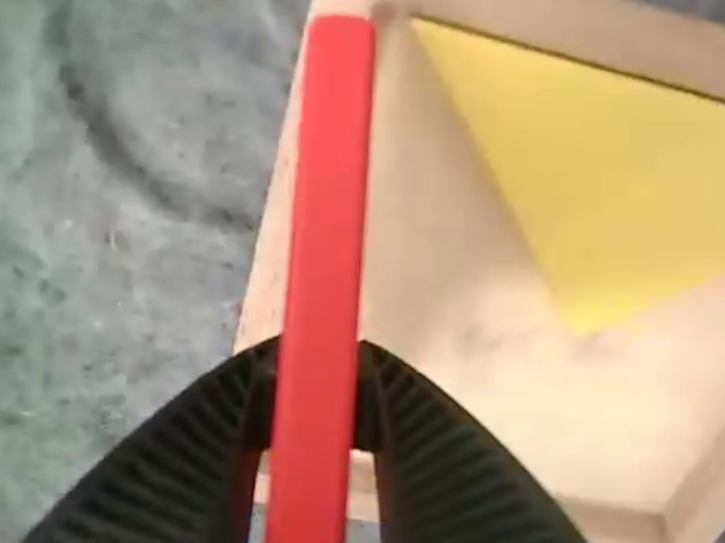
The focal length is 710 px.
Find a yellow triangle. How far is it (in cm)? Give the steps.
Location: (620, 185)
Edge pixels: (577, 331), (645, 82)
Size in the image = √((645 - 577)² + (331 - 82)²) = 258 px
Actual size ≈ 4.8 cm
Depth = focal length · actual size / size in the image = 710 · 4.8 / 258 = 13.2 cm
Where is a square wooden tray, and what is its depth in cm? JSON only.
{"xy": [589, 21], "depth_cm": 11.1}
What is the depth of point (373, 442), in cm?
10.8
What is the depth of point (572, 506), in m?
0.172
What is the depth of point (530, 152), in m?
0.119
